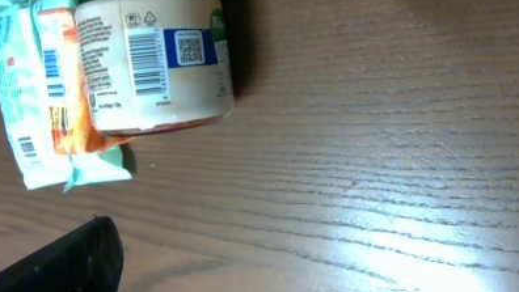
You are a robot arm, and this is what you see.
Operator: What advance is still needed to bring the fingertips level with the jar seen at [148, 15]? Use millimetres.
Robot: 104
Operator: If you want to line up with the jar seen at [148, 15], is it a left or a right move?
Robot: left
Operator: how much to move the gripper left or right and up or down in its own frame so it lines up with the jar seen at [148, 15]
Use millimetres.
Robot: left 75, up 25
